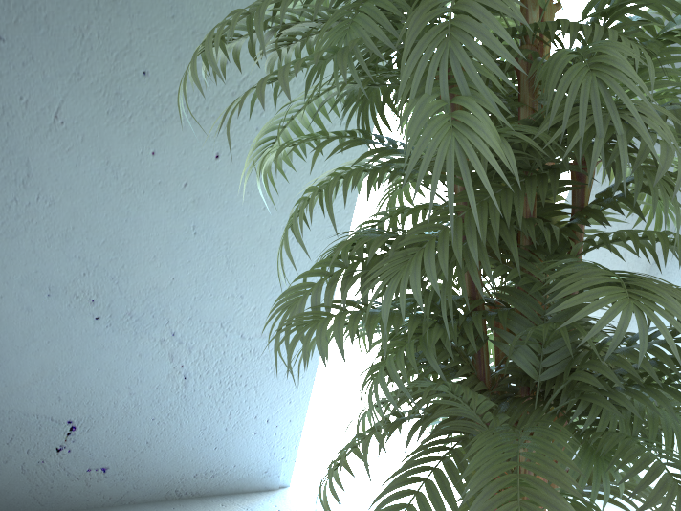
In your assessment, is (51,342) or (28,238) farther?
(51,342)

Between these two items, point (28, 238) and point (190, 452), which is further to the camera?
point (190, 452)

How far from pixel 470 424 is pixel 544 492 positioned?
31 cm

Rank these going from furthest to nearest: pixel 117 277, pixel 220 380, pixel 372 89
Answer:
1. pixel 220 380
2. pixel 117 277
3. pixel 372 89

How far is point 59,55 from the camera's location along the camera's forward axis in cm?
187

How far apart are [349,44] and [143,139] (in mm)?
1055

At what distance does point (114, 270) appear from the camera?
232cm

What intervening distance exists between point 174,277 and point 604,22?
4.76 ft

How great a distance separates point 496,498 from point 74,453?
2.11 meters

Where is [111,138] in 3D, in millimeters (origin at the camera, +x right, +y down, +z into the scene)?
(-557, -285, 2043)

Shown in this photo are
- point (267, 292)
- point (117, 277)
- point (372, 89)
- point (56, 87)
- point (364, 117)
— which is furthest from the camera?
point (267, 292)

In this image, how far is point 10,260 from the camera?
86.8 inches

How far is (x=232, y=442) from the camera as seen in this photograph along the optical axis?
117 inches

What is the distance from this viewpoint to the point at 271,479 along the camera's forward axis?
3174 millimetres

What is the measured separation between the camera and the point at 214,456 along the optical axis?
300 cm

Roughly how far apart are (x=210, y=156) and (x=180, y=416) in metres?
1.05

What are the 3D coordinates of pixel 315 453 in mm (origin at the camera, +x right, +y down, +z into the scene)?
(-106, 825, 3530)

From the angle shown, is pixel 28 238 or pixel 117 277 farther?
pixel 117 277

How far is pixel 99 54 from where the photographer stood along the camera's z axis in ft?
6.21

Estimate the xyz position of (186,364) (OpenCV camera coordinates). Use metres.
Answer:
(-0.48, 0.34, 2.64)

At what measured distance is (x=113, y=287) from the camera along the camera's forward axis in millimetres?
2358

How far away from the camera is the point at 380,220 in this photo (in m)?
1.51

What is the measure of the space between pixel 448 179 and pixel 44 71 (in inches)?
49.5
